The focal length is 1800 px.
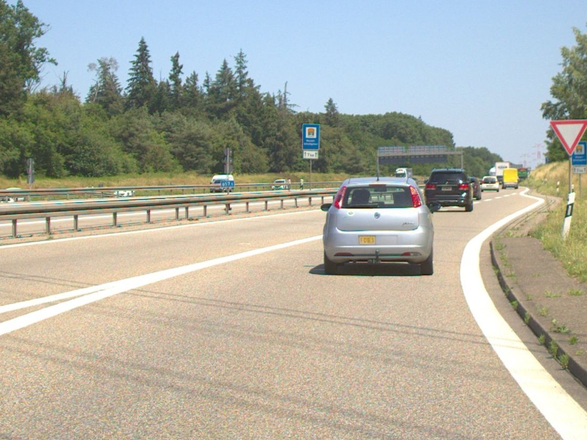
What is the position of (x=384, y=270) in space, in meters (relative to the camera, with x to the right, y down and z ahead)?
(1.42, 0.79, 28.17)

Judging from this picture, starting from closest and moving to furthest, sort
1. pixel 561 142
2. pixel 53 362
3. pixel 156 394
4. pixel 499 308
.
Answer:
pixel 156 394
pixel 53 362
pixel 499 308
pixel 561 142

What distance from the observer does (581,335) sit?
16050 millimetres

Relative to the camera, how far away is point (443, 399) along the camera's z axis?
12.4 m

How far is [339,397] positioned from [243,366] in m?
2.01

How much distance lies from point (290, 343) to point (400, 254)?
9.56 metres

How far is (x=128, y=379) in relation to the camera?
43.4ft

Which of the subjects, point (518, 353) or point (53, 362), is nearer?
point (53, 362)

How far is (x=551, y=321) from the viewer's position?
1756 centimetres

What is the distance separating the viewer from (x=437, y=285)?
81.5 ft

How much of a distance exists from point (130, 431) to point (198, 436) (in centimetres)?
43

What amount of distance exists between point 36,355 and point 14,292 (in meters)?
7.70

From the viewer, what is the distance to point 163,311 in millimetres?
19971

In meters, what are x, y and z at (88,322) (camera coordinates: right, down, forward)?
(-2.08, 1.03, 18.24)

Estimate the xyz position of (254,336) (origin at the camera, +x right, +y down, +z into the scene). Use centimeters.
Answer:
(-37, 109, 1691)

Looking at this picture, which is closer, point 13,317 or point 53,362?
point 53,362

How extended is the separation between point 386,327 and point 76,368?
475 cm

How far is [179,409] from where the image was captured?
11.6 m

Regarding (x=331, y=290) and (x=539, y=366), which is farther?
(x=331, y=290)

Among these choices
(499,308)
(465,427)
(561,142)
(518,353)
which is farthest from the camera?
(561,142)

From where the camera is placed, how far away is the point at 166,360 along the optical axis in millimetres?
14711

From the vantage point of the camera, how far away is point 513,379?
13.7 m

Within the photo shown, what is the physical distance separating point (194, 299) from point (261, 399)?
9.55 m
